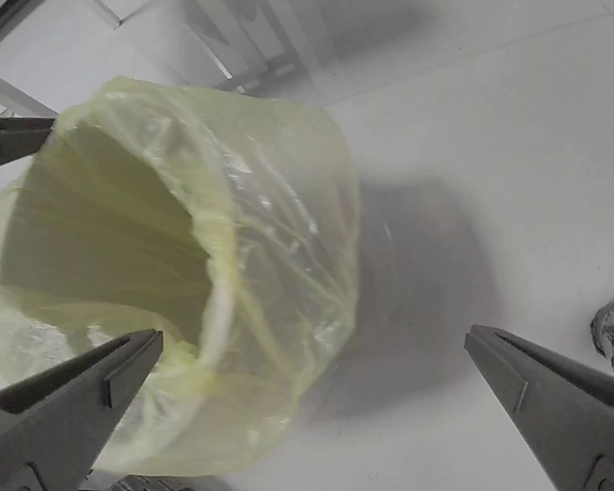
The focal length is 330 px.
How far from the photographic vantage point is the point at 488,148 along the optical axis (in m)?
0.330

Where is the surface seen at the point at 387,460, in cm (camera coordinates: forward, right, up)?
(32.5, 8.2, -23.0)

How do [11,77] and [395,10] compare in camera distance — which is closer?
[395,10]

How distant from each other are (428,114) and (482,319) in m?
0.236

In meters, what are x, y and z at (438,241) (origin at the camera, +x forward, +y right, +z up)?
(0.339, 0.138, 0.001)

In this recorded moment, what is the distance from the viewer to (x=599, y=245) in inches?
11.04

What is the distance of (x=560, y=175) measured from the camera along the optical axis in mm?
301

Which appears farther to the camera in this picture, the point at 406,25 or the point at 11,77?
the point at 11,77

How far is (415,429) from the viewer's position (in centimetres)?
32.1

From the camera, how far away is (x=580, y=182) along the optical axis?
0.959 feet

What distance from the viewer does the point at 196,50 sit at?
1.641 feet

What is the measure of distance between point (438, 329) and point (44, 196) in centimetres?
37.9

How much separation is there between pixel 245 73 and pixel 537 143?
0.414 m

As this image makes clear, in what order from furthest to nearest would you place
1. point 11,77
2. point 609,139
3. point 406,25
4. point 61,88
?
point 11,77
point 61,88
point 406,25
point 609,139

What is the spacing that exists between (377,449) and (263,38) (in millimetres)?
574

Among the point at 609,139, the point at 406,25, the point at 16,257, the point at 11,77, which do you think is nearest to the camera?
the point at 16,257

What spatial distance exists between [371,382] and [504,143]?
0.296 m

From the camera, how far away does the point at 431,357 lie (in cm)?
32.7

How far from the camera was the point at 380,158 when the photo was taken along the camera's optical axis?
1.210 ft

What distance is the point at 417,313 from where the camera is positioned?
0.337 metres

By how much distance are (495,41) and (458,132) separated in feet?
0.485

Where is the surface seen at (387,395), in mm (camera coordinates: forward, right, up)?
(335, 82, -157)

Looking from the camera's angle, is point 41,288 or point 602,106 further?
point 602,106
